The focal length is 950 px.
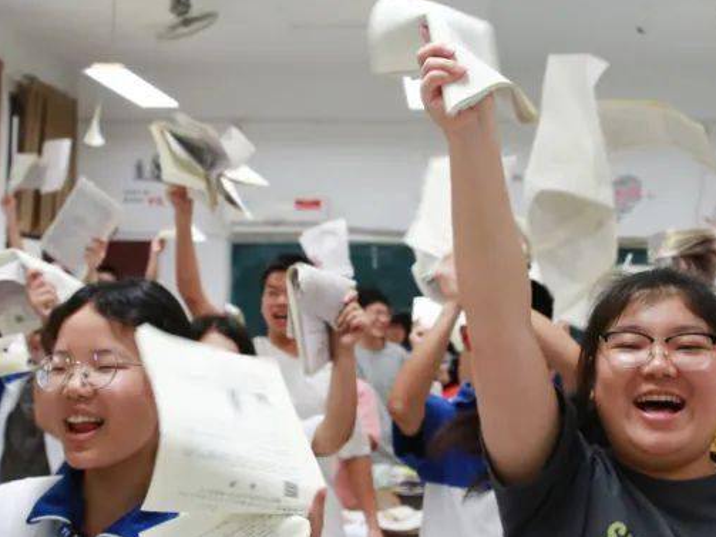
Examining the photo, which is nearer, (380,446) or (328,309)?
(328,309)

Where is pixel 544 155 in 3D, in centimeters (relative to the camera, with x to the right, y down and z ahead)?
(31, -19, 157)

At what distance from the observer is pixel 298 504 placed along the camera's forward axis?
3.04ft

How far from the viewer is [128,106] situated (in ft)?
30.7

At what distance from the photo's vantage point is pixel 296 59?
28.6ft

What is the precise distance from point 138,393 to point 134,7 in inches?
266

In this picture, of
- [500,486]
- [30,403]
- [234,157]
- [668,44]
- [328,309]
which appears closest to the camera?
[500,486]

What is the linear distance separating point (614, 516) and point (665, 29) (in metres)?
7.26

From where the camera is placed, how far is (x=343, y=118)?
917 centimetres

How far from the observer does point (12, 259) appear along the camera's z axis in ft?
7.17

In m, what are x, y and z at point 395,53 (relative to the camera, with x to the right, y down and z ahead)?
(0.05, -0.26, 1.17)

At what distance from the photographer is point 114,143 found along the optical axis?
9.44 metres

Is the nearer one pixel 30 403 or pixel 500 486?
pixel 500 486

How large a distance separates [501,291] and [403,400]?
1.22 meters

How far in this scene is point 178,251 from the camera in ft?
9.96

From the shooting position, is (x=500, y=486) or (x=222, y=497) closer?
(x=222, y=497)

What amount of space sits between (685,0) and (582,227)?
6.01 metres

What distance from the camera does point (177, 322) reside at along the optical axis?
137 cm

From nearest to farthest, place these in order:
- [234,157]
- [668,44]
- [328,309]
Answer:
1. [328,309]
2. [234,157]
3. [668,44]

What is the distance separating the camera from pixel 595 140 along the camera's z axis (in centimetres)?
157

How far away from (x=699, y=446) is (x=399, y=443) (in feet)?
4.24

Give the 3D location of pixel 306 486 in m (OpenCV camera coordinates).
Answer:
(-0.05, 0.22, 0.95)

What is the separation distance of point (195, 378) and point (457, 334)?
4.94 ft
